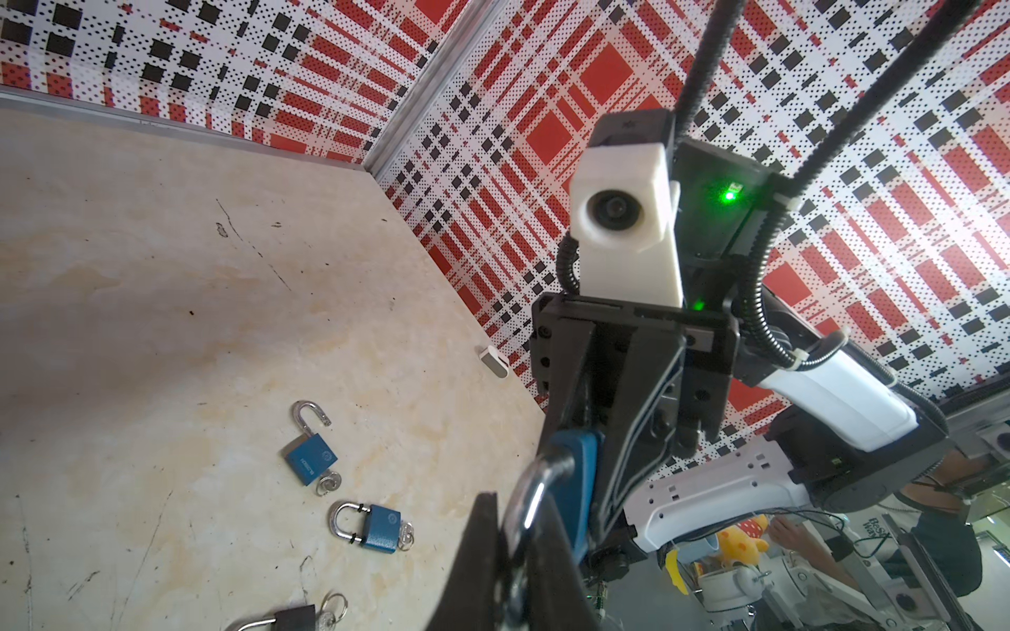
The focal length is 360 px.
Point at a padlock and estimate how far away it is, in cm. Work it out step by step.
Location: (387, 531)
Endpoints: (330, 515), (413, 537)
Size in pixels = √((413 - 330)² + (537 - 515)²) = 86 px
True size ≈ 9.4 cm
Distance from the camera = focal length × true size / size in pixels = 360 × 9.4 / 86 = 39.3 cm
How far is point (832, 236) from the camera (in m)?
0.583
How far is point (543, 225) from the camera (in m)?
0.744
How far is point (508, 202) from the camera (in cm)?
76.0
